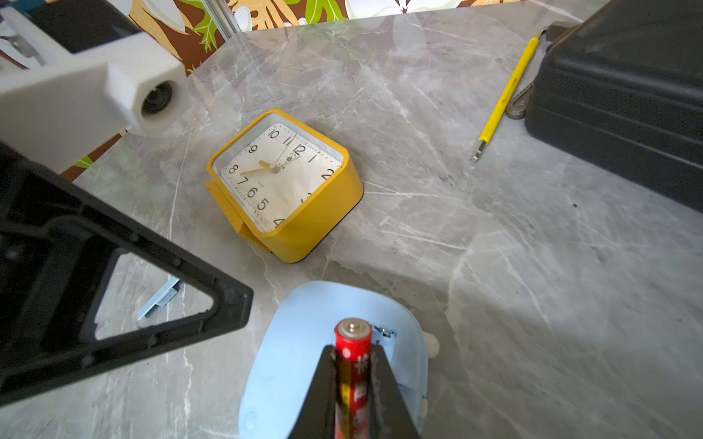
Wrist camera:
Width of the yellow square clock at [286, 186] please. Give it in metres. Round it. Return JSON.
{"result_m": 0.10}

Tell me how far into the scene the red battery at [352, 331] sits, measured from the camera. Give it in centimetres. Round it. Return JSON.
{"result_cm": 9}

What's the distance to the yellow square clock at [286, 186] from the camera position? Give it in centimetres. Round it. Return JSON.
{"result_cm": 22}

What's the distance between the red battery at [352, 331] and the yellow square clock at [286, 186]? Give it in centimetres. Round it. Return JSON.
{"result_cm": 16}

